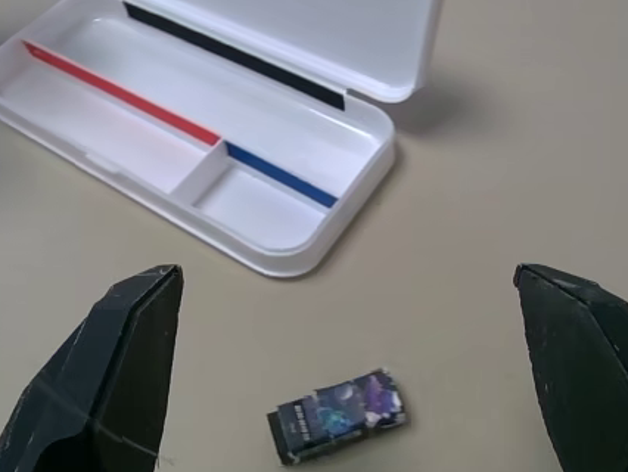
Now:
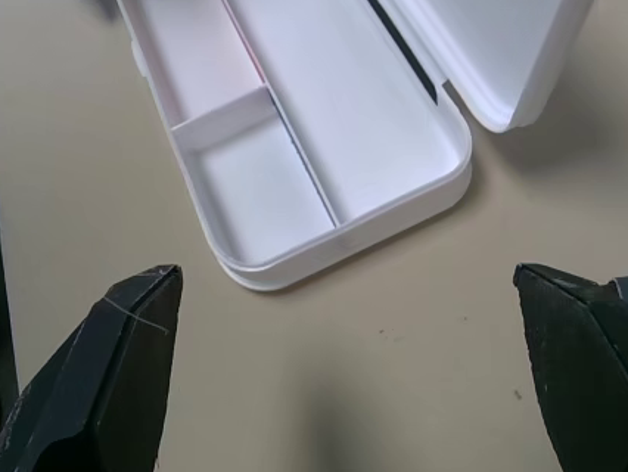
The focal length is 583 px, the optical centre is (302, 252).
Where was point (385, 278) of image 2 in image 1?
hidden
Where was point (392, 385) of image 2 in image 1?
out of view
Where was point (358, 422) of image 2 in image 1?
out of view
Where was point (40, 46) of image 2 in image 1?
out of view
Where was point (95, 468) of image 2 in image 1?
on the gripper
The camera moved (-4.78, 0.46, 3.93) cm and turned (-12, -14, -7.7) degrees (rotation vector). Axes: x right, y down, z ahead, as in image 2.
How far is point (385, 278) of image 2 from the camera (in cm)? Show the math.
In image 1: hidden, so can't triangulate
Depth ~ 17.4 cm
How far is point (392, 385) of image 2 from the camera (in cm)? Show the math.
In image 1: out of view, so can't triangulate
Depth ~ 16.0 cm
